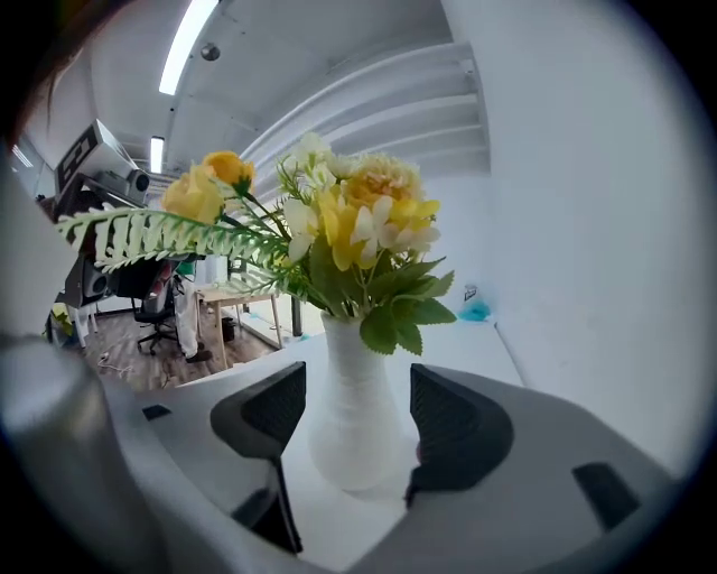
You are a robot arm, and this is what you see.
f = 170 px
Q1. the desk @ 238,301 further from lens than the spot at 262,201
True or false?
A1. false

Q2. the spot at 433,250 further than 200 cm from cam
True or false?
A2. false

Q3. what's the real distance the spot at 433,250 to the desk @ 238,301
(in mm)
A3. 1489 mm

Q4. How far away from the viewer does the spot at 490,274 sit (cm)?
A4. 75.9 cm

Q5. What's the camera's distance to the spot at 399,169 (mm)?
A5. 100 mm

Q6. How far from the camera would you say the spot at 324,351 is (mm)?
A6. 447 mm

